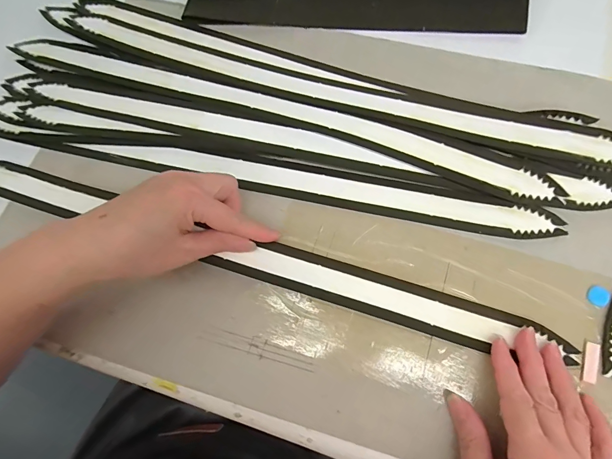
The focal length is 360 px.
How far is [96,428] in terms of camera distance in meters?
0.464

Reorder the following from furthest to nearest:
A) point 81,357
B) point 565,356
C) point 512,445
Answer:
point 81,357
point 565,356
point 512,445

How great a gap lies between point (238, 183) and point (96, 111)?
17.0cm

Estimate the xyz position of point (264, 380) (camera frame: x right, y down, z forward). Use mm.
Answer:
(-32, 119, 289)

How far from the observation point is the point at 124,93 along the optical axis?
0.387 m

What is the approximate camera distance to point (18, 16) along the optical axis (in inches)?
24.27

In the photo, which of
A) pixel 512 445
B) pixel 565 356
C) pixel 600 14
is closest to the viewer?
pixel 512 445

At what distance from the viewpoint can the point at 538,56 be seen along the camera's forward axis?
13.56 inches

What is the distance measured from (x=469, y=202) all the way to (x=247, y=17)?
301 mm

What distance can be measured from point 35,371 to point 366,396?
0.396 meters

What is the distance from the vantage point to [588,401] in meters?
0.250

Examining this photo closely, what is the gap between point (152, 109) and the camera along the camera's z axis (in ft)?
1.217

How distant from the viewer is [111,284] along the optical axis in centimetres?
32.0

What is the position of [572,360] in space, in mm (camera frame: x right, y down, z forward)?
(204, 100, 265)

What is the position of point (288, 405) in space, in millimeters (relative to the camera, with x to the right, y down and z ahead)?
(-13, 136, 282)

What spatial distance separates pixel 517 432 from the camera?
22.5cm

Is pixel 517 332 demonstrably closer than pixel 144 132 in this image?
Yes

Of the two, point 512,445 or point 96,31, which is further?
point 96,31

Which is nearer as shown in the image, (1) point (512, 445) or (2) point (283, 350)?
(1) point (512, 445)

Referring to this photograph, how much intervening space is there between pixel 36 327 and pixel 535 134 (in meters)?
0.414

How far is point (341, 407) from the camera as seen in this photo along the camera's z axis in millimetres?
278

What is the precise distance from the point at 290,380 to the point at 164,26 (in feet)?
1.289

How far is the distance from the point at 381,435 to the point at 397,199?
190 millimetres
